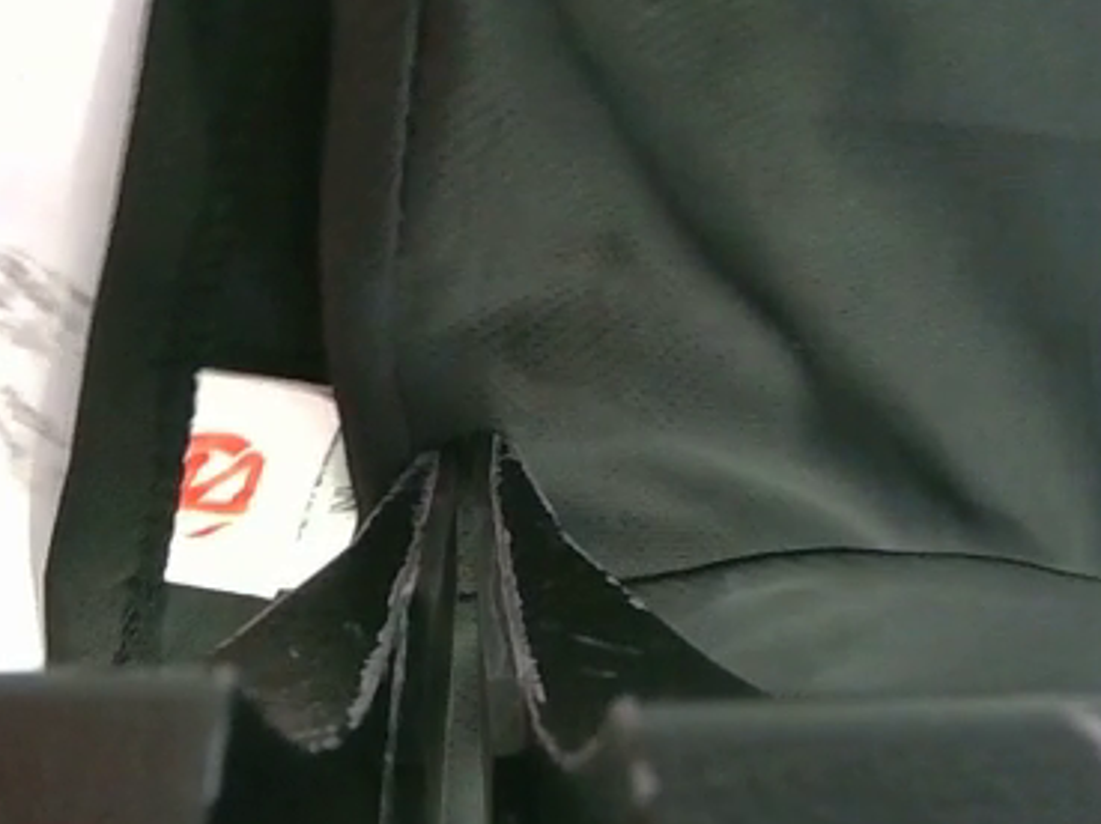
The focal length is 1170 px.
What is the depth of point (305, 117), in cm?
12.3
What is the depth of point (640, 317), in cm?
14.8
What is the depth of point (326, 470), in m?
0.147
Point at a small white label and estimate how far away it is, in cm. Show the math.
Location: (264, 520)
Opposite edges: (182, 474), (353, 502)
Apparent size = √((353 − 182)² + (502 − 474)²) = 173 px
Actual size ≈ 2.2 cm
Depth = focal length × actual size ÷ apparent size = 1170 × 2.2 ÷ 173 = 14.9 cm
